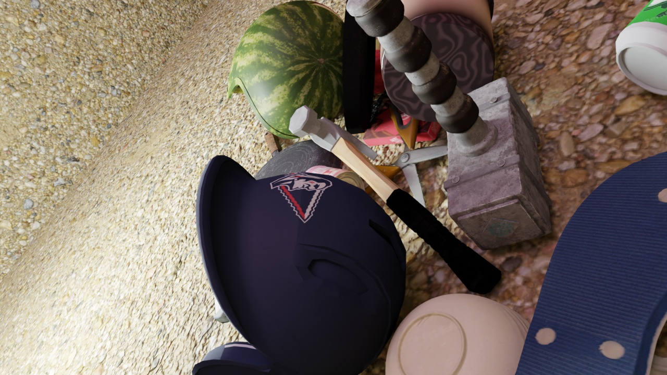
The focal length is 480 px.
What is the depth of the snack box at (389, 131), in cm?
73.4
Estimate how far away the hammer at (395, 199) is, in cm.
57.6
